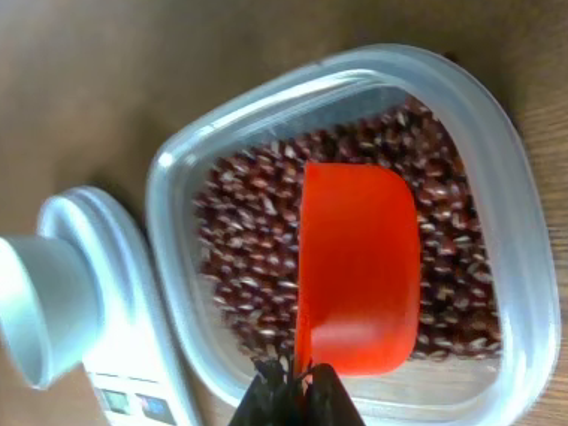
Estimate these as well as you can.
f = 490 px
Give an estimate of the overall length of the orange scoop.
51 millimeters.

